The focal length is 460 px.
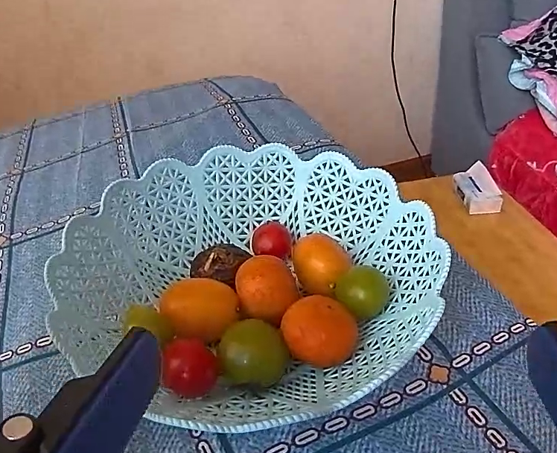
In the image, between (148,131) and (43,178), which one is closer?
(43,178)

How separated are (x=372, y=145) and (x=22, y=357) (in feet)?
4.845

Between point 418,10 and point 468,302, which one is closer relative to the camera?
point 468,302

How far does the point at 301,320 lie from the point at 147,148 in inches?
11.09

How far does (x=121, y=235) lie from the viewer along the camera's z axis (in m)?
0.286

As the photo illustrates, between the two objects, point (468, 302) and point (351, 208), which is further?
point (351, 208)

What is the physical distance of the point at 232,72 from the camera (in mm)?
1272

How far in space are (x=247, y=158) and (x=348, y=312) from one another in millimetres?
146

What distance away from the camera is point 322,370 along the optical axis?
9.19 inches

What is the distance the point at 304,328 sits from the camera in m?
0.220

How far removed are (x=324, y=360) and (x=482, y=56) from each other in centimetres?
137.1

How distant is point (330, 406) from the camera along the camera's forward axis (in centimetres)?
16.8

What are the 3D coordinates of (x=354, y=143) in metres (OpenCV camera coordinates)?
(0.261, -0.289, 1.563)

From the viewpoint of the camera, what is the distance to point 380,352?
21.7 cm

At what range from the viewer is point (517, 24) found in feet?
4.126

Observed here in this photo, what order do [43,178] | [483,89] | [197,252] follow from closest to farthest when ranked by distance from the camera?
[197,252], [43,178], [483,89]

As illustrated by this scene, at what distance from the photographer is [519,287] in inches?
34.14

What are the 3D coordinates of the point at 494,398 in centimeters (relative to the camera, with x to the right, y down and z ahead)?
(11.0, 9.3, 21.0)

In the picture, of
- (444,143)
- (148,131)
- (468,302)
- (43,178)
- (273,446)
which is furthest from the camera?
(444,143)

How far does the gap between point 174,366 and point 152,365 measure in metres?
0.107

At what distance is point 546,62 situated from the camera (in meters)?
1.123

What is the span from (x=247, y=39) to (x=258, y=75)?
0.387ft

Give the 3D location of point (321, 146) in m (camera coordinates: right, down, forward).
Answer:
(0.040, -0.076, 0.427)
